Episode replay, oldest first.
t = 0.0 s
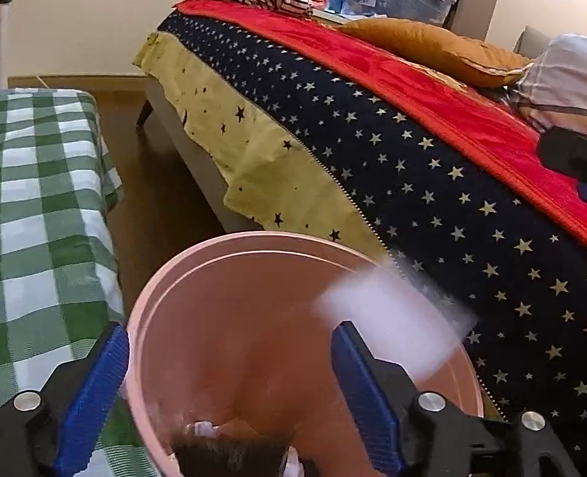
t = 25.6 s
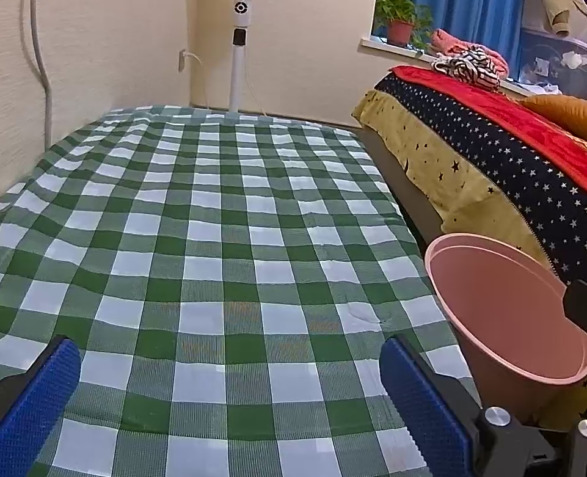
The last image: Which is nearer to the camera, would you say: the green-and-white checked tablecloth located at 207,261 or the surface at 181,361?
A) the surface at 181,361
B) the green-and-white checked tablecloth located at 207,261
A
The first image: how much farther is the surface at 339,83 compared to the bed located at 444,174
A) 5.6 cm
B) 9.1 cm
B
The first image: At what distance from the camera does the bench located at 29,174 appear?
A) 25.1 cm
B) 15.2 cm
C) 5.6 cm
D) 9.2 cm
A
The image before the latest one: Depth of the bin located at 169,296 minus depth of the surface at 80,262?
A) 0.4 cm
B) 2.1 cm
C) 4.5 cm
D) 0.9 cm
C
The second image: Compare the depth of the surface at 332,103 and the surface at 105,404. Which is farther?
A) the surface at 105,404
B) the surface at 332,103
B
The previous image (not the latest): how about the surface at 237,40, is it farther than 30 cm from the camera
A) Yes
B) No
A
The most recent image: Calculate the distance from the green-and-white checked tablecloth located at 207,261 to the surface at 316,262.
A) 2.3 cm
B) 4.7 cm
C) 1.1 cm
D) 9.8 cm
D
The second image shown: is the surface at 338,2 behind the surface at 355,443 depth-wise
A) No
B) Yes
B
